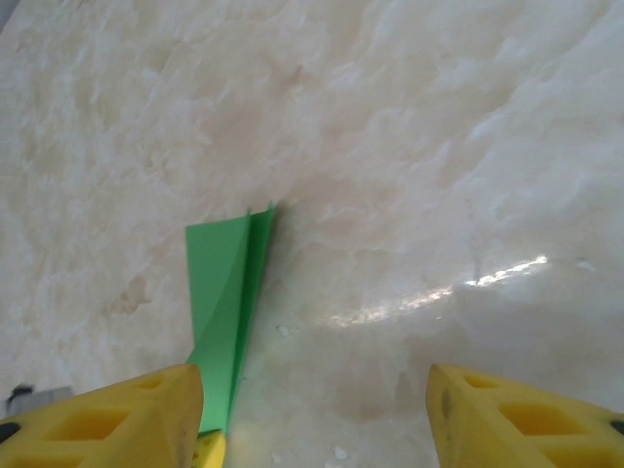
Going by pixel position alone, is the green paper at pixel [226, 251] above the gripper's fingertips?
yes
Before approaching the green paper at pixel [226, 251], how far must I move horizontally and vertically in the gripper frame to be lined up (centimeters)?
left 6 cm and down 5 cm
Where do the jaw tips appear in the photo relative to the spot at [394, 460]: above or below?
above
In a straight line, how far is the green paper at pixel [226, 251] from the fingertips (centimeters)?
18 cm
